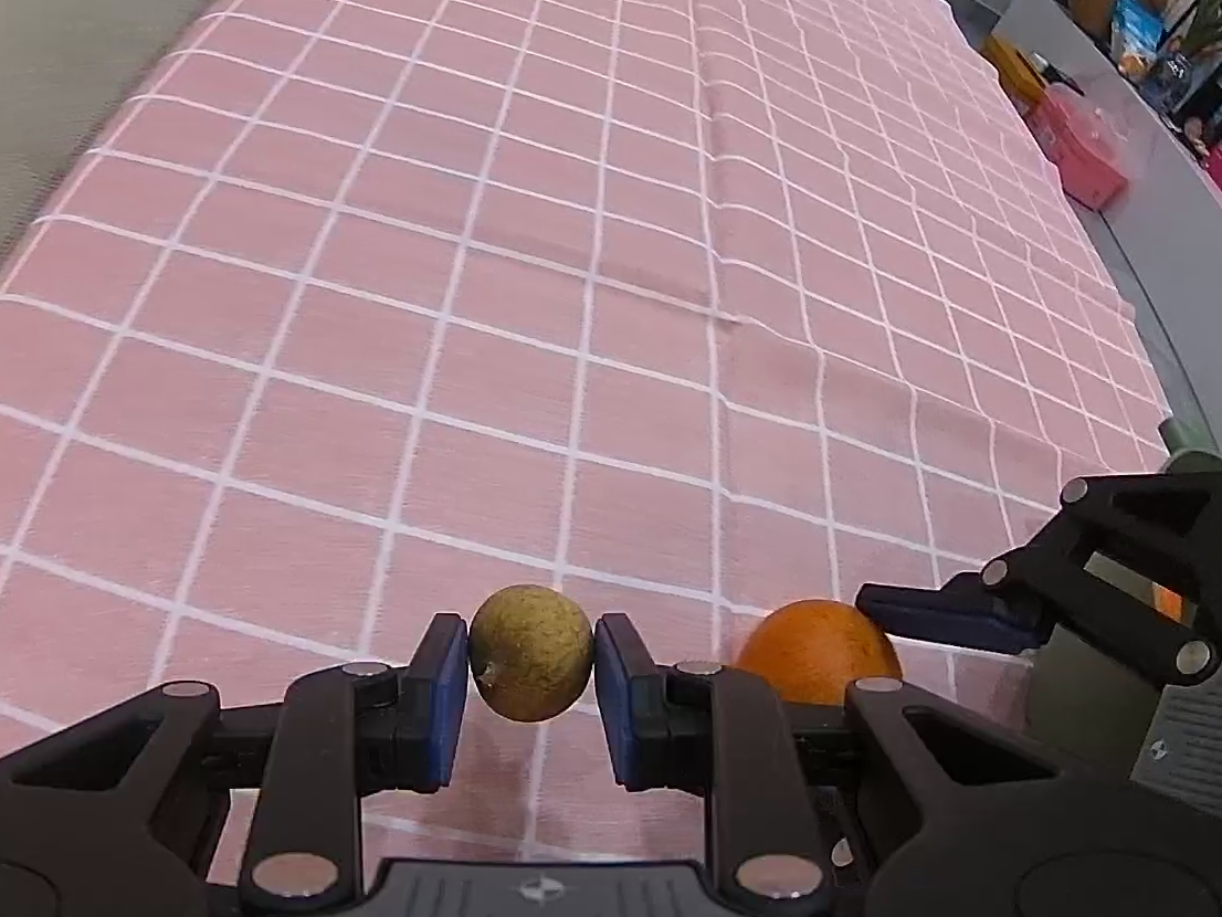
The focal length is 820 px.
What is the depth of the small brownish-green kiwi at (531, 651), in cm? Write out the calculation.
Actual size ≈ 2.6 cm
Opposite edges: (531, 585), (531, 723)
Size in the image = 723 − 585 = 138 px
Distance from the camera = focal length × actual size ÷ size in the image = 820 × 2.6 ÷ 138 = 15.4 cm
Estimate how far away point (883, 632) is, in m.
0.201
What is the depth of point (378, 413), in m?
0.235
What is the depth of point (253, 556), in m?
0.199
